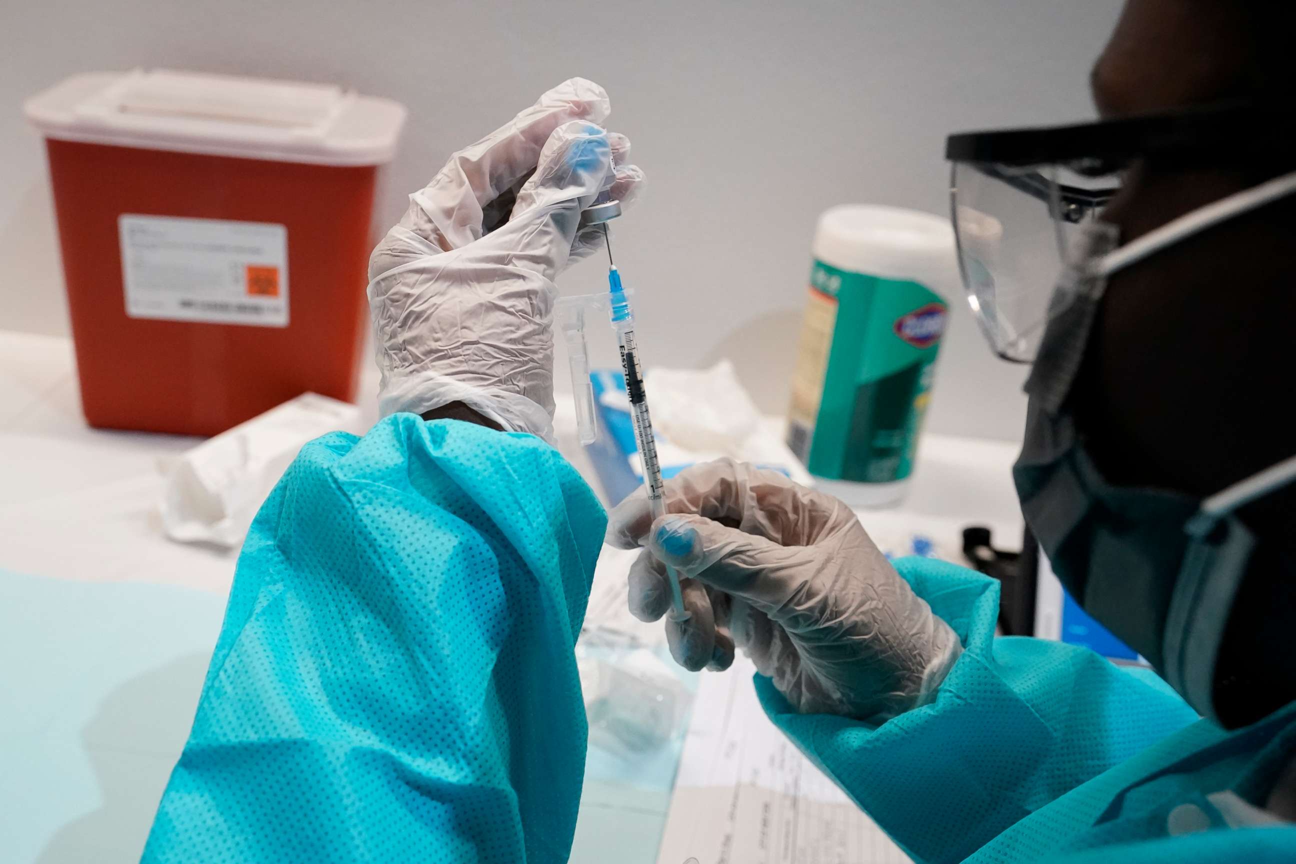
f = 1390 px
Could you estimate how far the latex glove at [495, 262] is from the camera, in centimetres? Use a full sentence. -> Relative to the camera, the latex glove at [495, 262] sits at a depth of 59.4 centimetres.
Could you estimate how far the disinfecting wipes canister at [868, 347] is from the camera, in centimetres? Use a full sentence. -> Relative to the camera, the disinfecting wipes canister at [868, 347] sits at a depth of 91.8 centimetres.
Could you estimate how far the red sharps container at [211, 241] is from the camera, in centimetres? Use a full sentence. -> Relative to the camera, the red sharps container at [211, 241] sits at a depth of 87.2 centimetres.
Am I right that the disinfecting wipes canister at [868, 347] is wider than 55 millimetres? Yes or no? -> Yes
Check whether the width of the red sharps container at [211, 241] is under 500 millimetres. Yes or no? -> Yes
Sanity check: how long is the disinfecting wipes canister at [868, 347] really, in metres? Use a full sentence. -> The true length of the disinfecting wipes canister at [868, 347], not its pixel size, is 0.199 metres.
